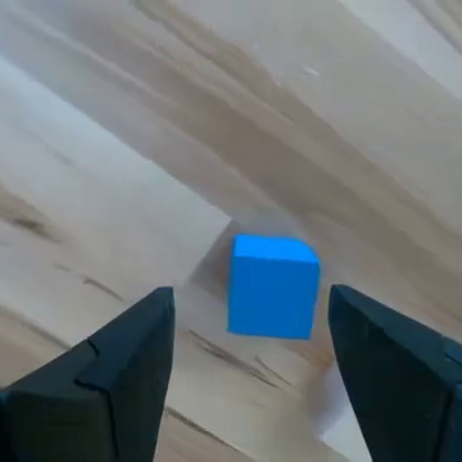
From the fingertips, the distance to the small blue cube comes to 3.4cm.
